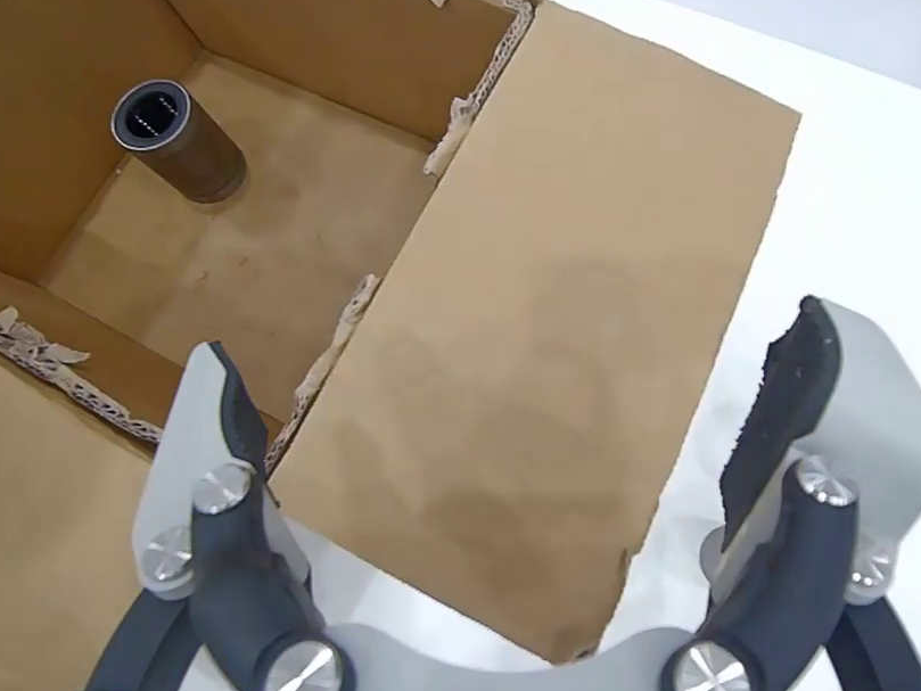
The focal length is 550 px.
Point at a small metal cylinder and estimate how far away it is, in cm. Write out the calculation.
Location: (158, 121)
Edges: (154, 172), (205, 112)
Size in the image = sqrt((205 - 154)^2 + (172 - 112)^2) = 79 px
True size ≈ 5.0 cm
Distance from the camera = focal length * true size / size in the image = 550 * 5.0 / 79 = 34.8 cm
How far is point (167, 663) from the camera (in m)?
0.072
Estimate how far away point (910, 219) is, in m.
0.368
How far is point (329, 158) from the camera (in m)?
0.388
